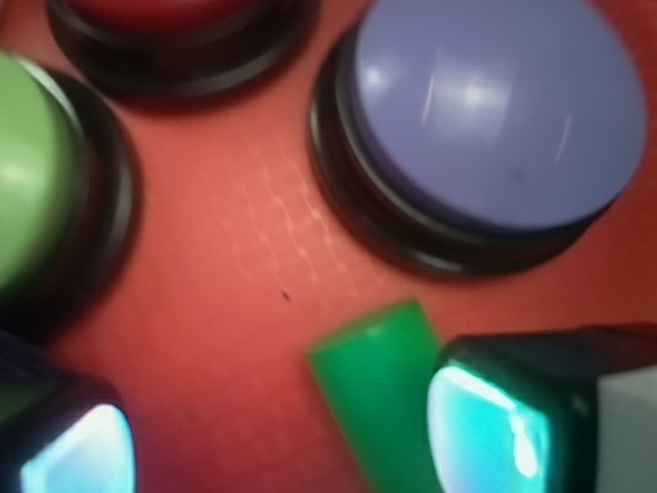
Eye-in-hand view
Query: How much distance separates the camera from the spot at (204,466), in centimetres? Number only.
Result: 9.9
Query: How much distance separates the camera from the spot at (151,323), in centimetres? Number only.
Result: 10.4
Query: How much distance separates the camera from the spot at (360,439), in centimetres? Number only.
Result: 9.0
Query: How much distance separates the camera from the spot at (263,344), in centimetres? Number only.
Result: 10.7
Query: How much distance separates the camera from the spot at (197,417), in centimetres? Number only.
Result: 10.1
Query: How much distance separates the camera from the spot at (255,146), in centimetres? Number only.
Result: 11.7
